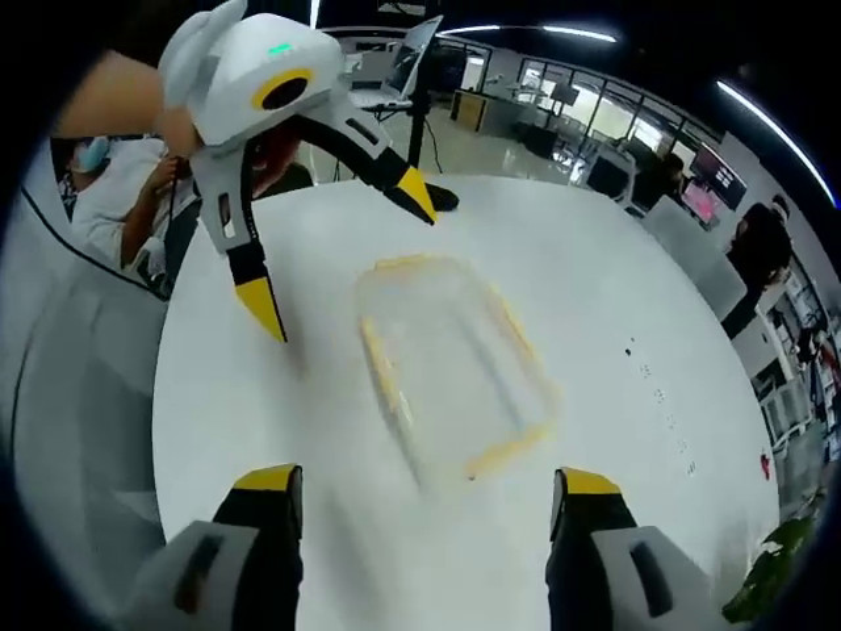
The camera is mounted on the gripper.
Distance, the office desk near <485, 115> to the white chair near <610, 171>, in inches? 81.0 inches
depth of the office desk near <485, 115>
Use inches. 124.0 inches
